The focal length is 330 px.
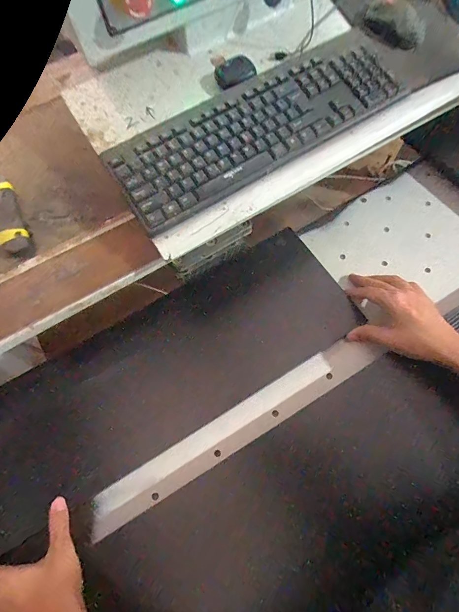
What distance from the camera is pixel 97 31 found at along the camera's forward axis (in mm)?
427

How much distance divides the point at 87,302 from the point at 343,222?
0.452 m

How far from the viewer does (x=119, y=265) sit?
1.553ft

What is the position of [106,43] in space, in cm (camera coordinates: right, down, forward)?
(-16.2, -34.6, 43.8)

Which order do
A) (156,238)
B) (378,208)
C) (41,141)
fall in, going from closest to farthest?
(156,238) < (41,141) < (378,208)

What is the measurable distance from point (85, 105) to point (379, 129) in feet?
1.419

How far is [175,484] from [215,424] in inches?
3.70

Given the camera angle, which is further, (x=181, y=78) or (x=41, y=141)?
(x=41, y=141)

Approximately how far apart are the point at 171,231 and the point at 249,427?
29.7 centimetres

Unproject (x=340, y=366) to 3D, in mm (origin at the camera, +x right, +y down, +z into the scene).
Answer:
(168, 92, 504)

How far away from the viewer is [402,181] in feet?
2.028

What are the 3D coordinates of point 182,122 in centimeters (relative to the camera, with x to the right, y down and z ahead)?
(-6.4, -25.1, 45.4)

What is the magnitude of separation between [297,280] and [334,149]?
203 millimetres

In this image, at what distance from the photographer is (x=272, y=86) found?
471 mm

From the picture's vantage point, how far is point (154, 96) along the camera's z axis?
48.9cm

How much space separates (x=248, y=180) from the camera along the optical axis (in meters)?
0.445

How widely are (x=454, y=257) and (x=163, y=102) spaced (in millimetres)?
543

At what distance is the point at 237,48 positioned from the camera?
1.666ft

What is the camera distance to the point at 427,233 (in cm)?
59.1

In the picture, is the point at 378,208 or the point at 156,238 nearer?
the point at 156,238

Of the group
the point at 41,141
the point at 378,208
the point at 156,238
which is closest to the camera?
the point at 156,238

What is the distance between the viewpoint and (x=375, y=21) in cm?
50.9
